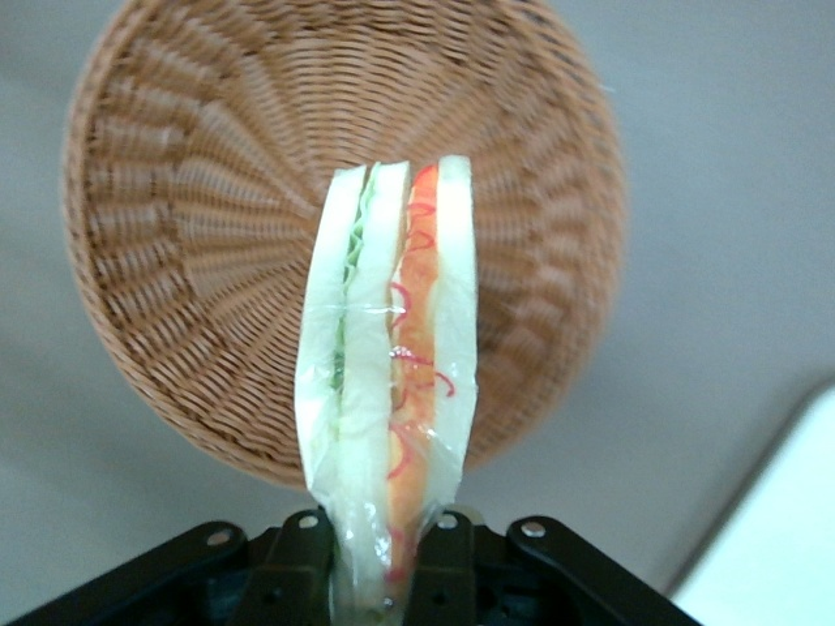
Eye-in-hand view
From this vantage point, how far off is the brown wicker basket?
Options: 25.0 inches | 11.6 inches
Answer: 11.6 inches
